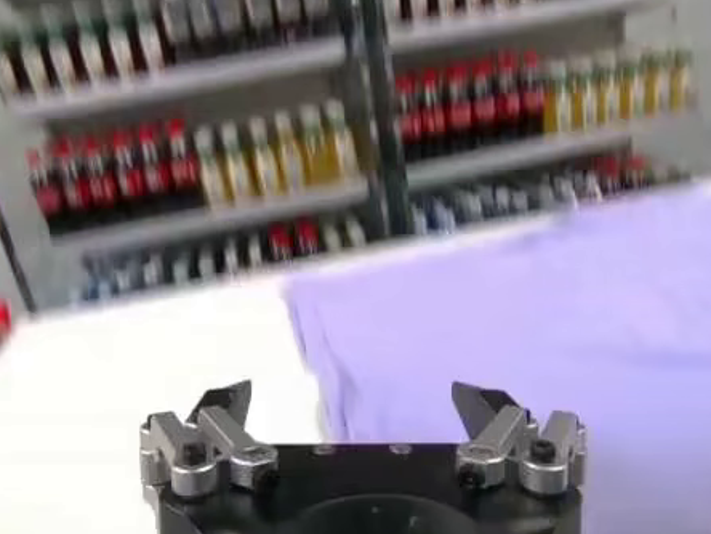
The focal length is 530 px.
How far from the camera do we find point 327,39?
4.185 feet

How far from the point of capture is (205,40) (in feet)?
3.957

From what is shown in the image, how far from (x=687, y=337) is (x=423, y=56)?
1.175 meters

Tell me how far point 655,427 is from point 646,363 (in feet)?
0.172

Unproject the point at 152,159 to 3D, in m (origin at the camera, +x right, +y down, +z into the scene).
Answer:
(-0.486, -0.257, 1.226)

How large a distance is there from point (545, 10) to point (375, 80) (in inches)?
17.79

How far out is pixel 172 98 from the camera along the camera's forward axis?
125.5cm

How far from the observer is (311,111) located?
137.4 centimetres

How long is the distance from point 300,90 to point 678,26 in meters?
1.072

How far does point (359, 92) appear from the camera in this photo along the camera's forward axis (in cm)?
128.1

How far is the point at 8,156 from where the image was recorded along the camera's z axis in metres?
1.232

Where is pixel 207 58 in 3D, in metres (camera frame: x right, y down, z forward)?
(-0.350, -0.490, 1.210)

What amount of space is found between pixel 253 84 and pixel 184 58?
7.11 inches

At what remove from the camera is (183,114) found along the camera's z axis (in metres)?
1.290

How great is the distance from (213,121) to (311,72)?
27.9 centimetres

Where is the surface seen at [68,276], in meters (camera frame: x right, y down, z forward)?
(-0.792, 0.026, 1.393)

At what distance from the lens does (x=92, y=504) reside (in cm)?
25.6

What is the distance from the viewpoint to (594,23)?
1446mm
